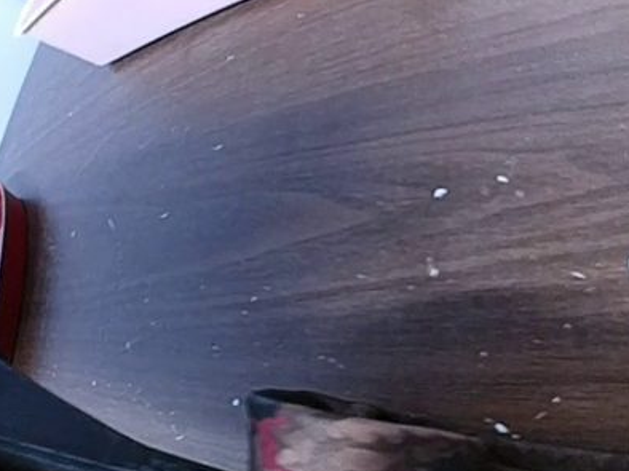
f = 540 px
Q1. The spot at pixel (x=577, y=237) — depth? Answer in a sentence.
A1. The spot at pixel (x=577, y=237) lies at roughly 0.135 metres from the camera.

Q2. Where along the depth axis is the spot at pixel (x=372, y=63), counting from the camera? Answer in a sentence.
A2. The spot at pixel (x=372, y=63) is at a depth of 0.209 metres.

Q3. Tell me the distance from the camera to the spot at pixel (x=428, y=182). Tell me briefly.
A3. The spot at pixel (x=428, y=182) sits 0.174 metres from the camera.

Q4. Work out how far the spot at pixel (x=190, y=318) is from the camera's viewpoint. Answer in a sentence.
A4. From the viewpoint of this photo, the spot at pixel (x=190, y=318) is 0.235 metres away.

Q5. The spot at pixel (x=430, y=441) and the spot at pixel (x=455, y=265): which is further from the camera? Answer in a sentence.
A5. In this photo, of the spot at pixel (x=430, y=441) and the spot at pixel (x=455, y=265), the more distant one is the spot at pixel (x=455, y=265).

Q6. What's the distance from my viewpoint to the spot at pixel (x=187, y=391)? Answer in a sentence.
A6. From the lens, the spot at pixel (x=187, y=391) is about 0.222 metres away.

